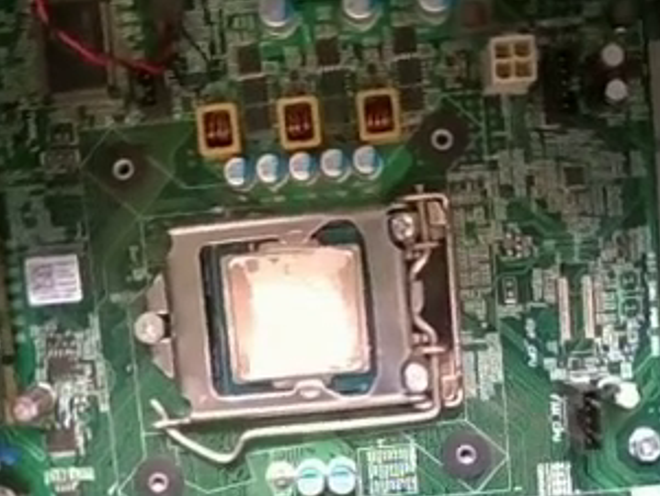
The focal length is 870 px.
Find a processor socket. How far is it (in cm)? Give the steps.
Location: (303, 325)
Opposite edges: (152, 352), (456, 312)
Apparent size = sqrt((456 - 152)**2 + (352 - 312)**2) = 307 px
Physical size ~ 7.3 cm
Depth = focal length * physical size / apparent size = 870 * 7.3 / 307 = 20.7 cm
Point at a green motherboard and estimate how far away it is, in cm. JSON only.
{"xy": [229, 196], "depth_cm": 20.3}
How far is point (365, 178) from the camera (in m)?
0.202
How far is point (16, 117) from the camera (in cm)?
20.3
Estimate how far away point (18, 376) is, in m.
0.209
